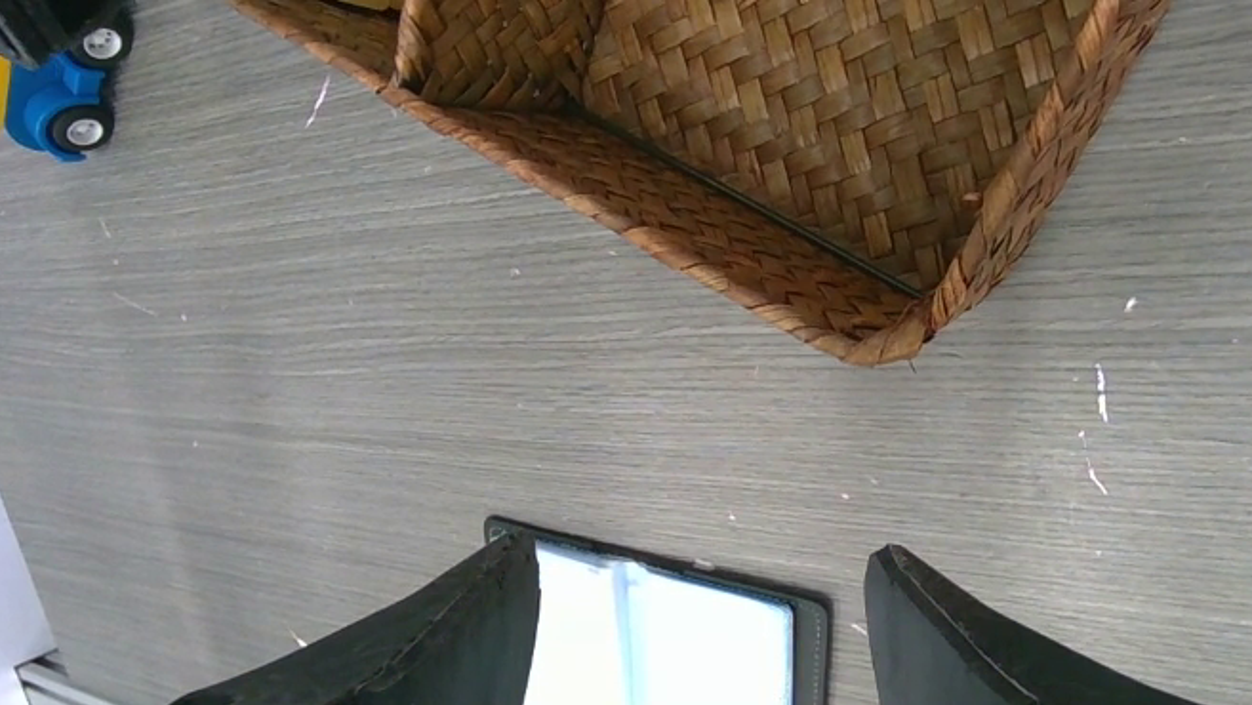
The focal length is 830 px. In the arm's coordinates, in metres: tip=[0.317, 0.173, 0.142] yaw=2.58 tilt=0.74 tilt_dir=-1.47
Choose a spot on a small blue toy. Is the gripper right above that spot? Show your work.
Small blue toy: at (58, 113)
Going straight down, the gripper lands at: (908, 402)
Error right in the image: about -0.392 m
Error up in the image: about 0.094 m
Image right, in the arm's axes = (cos(yaw), sin(yaw)) = (cos(2.58), sin(2.58)) = (-0.846, 0.533)
Image up, in the arm's axes = (-sin(yaw), cos(yaw)) = (-0.533, -0.846)
Move = error right * image right + error up * image up = -0.392 * (-0.846, 0.533) + 0.094 * (-0.533, -0.846) = (0.282, -0.288) m
Target = tip + move = (0.317, 0.173) + (0.282, -0.288) = (0.599, -0.115) m
Distance to move = sqrt(0.282^2 + (-0.288)^2) = 0.403 m
Lined up (within 0.02 m)? 0.403 >= 0.02, so no
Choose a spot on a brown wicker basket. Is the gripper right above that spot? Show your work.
Brown wicker basket: at (822, 143)
Going straight down, the gripper lands at: (908, 402)
Error right in the image: about -0.031 m
Error up in the image: about 0.075 m
Image right, in the arm's axes = (cos(yaw), sin(yaw)) = (cos(2.58), sin(2.58)) = (-0.846, 0.533)
Image up, in the arm's axes = (-sin(yaw), cos(yaw)) = (-0.533, -0.846)
Move = error right * image right + error up * image up = -0.031 * (-0.846, 0.533) + 0.075 * (-0.533, -0.846) = (-0.014, -0.080) m
Target = tip + move = (0.317, 0.173) + (-0.014, -0.080) = (0.303, 0.093) m
Distance to move = sqrt((-0.014)^2 + (-0.080)^2) = 0.081 m
Lined up (within 0.02 m)? 0.081 >= 0.02, so no
